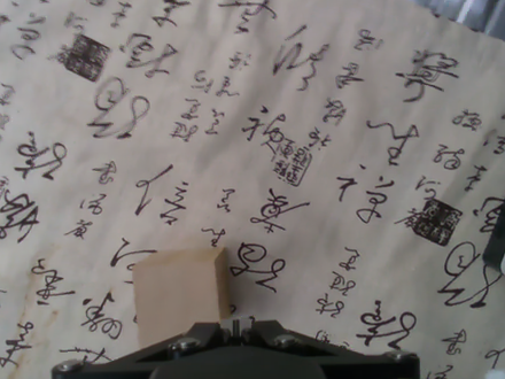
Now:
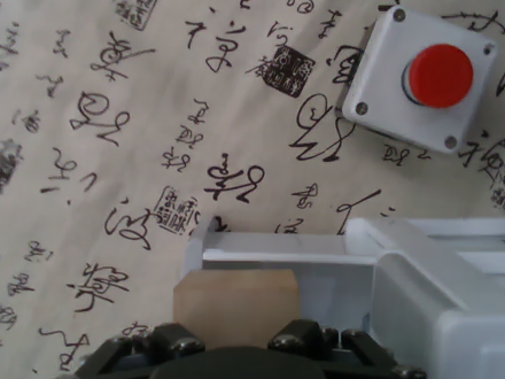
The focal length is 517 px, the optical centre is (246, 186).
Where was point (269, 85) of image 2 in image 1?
[418, 235]
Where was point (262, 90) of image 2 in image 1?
[411, 239]
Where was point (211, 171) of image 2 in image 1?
[364, 318]
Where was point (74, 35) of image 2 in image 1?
[238, 192]
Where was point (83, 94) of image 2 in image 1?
[242, 245]
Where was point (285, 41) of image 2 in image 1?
[433, 195]
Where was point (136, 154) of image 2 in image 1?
[290, 299]
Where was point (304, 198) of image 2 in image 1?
[453, 344]
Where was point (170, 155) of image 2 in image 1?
[324, 301]
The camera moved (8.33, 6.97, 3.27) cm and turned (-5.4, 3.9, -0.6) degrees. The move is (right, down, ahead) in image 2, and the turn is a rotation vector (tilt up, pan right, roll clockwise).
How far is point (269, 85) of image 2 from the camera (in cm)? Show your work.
Match in image 1: (418, 235)
Lens distortion: small
Without the rotation = (418, 235) rotated by (5.4, -3.9, 0.6) degrees = (379, 187)
Disparity in x = 379 - 269 = 110 px
Pixels from centre = 379 - 246 = 133 px
Depth = (focal length * move right - pixels from centre * move ahead) / disparity = (517 * 8.33 - 133 * 3.27) / 110 = (4306.61 - 434.91) / 110 = 3871.7 / 110 = 35.2 cm
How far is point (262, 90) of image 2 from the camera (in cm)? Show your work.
Match in image 1: (411, 239)
Lens distortion: small
Without the rotation = (411, 239) rotated by (5.4, -3.9, 0.6) degrees = (372, 191)
Disparity in x = 372 - 262 = 110 px
Pixels from centre = 372 - 246 = 126 px
Depth = (focal length * move right - pixels from centre * move ahead) / disparity = (517 * 8.33 - 126 * 3.27) / 110 = (4306.61 - 412.02) / 110 = 3894.59 / 110 = 35.4 cm
